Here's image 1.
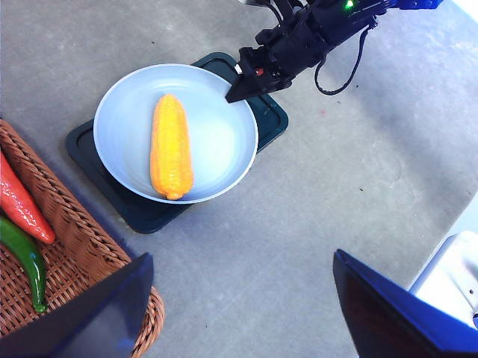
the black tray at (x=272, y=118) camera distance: 505 mm.
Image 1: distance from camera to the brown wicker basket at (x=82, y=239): 332 mm.
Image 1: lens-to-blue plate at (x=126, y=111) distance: 441 mm.
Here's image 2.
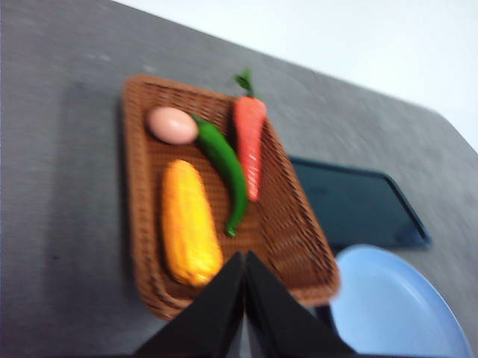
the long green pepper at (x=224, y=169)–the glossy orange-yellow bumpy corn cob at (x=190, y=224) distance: 126 mm.
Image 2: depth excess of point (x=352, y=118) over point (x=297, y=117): 117 mm.
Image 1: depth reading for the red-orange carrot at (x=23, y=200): 342 mm.
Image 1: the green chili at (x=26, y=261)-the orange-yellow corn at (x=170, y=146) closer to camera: The green chili.
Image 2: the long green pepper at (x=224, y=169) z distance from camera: 416 mm.
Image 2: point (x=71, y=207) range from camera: 326 mm.
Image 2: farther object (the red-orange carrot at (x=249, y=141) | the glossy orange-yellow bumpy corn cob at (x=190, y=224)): The red-orange carrot.
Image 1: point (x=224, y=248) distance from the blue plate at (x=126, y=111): 217 mm.
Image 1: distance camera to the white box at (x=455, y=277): 465 mm.
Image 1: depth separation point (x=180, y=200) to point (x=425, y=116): 183 mm.
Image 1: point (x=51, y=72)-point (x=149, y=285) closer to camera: Point (x=149, y=285).
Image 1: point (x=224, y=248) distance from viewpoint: 413 mm.
